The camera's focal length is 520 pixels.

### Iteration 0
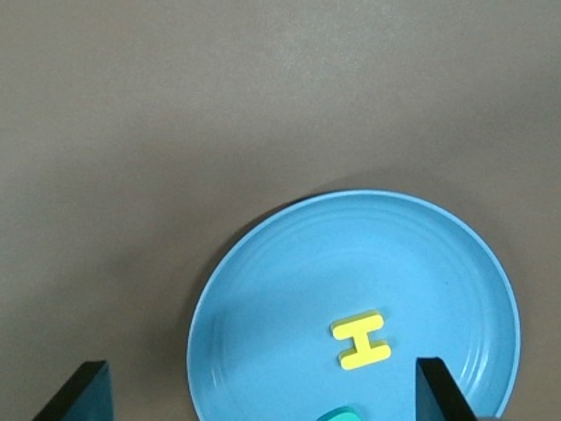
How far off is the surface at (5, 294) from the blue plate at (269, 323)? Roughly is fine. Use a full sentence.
Taking depth into account, the blue plate at (269, 323) and the surface at (5, 294) are 16 cm apart.
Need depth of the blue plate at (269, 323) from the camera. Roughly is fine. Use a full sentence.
The range from the camera to the blue plate at (269, 323) is 32 cm.
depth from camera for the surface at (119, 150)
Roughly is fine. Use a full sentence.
The range from the camera to the surface at (119, 150) is 30 cm.

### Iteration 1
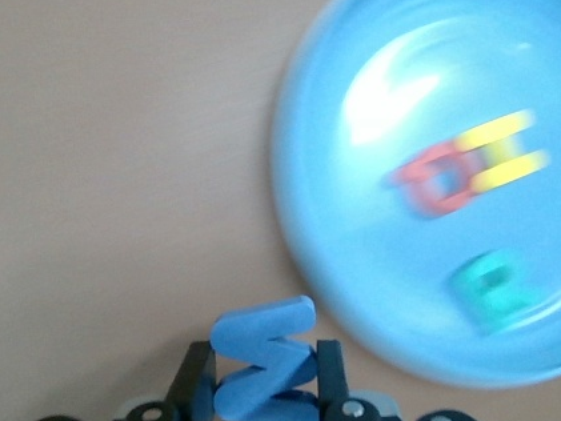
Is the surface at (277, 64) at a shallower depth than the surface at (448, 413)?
No.
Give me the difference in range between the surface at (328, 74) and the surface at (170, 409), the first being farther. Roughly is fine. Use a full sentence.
From the viewpoint, the surface at (328, 74) is farther than the surface at (170, 409) by approximately 10 cm.
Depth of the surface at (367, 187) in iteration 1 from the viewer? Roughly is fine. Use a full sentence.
The camera sees the surface at (367, 187) in iteration 1 at a depth of 23 cm.
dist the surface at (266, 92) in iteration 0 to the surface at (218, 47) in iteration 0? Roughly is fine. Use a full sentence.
Between the surface at (266, 92) in iteration 0 and the surface at (218, 47) in iteration 0, the distance is 4 cm.
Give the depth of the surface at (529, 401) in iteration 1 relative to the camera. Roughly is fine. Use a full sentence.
The range from the camera to the surface at (529, 401) in iteration 1 is 25 cm.
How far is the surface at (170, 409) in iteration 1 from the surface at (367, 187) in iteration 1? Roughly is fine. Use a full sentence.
Between the surface at (170, 409) in iteration 1 and the surface at (367, 187) in iteration 1, the distance is 14 cm.
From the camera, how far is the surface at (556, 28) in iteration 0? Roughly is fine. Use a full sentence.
Looking through the camera, the surface at (556, 28) in iteration 0 is about 30 cm away.
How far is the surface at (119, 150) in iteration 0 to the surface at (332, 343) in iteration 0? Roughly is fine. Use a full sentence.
The surface at (119, 150) in iteration 0 and the surface at (332, 343) in iteration 0 are 17 cm apart.
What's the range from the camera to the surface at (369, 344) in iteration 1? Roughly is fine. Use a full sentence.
The camera sees the surface at (369, 344) in iteration 1 at a depth of 24 cm.
